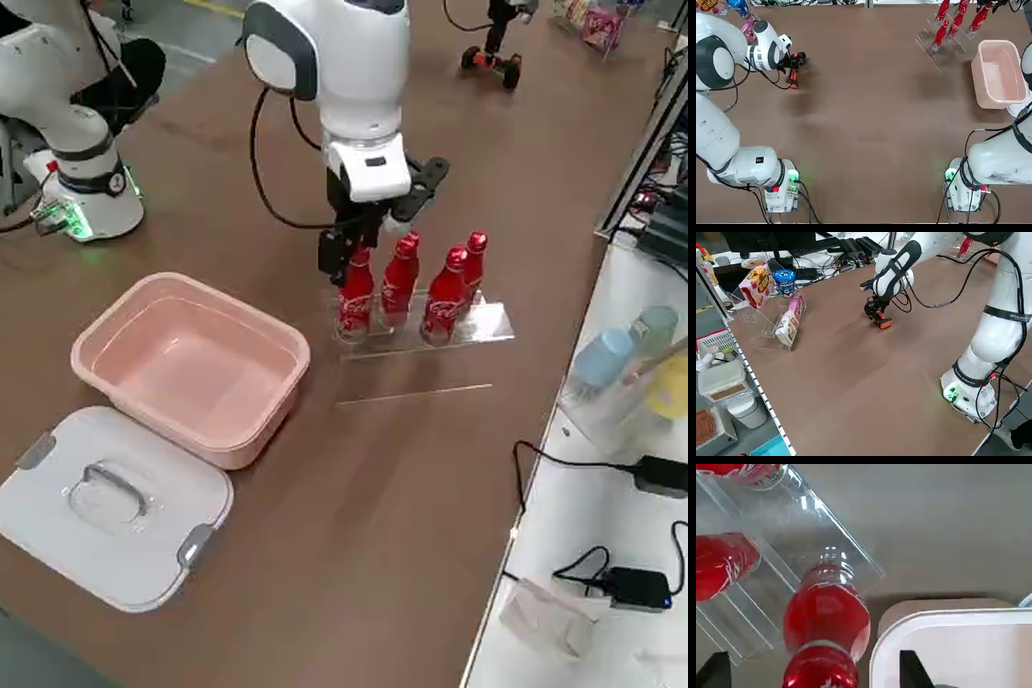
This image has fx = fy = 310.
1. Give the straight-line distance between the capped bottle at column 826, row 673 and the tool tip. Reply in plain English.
Distance from the fingertips to the capped bottle at column 826, row 673: 4.9 centimetres.
